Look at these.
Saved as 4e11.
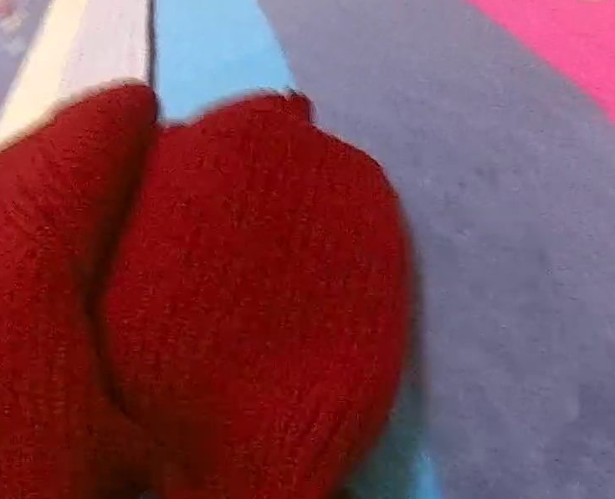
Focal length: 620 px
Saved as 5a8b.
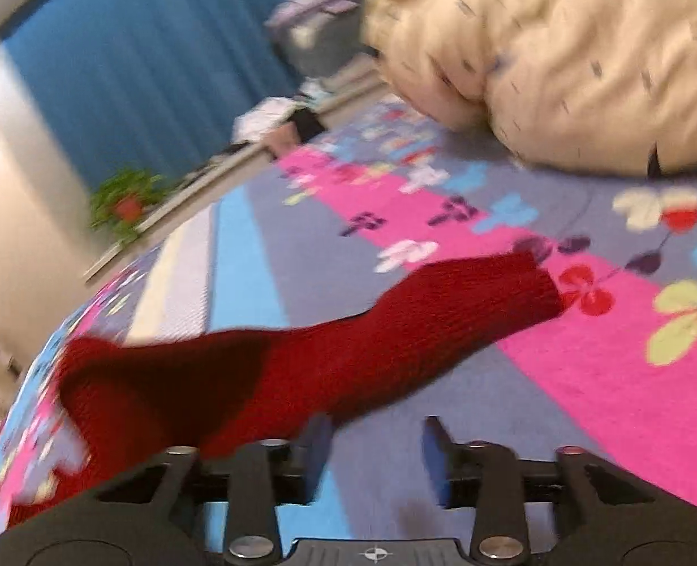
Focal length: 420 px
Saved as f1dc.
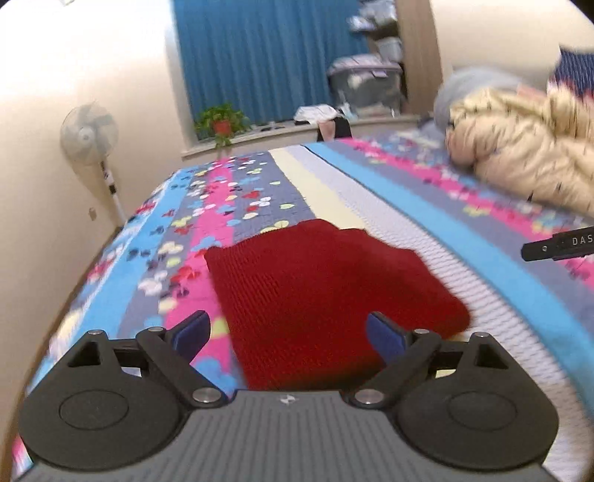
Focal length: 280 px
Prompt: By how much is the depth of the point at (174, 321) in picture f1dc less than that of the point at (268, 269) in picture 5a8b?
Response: 165mm

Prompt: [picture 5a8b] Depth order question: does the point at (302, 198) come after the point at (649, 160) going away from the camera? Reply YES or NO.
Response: YES

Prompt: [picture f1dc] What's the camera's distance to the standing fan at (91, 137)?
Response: 1337mm

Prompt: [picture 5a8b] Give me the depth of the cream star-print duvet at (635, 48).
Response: 253mm

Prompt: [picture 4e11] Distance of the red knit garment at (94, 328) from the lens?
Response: 169mm

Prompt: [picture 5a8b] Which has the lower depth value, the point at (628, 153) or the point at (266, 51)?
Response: The point at (628, 153)

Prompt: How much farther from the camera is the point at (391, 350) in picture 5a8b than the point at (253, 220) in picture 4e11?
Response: 84mm

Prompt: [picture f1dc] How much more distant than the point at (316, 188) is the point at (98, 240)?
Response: 810mm

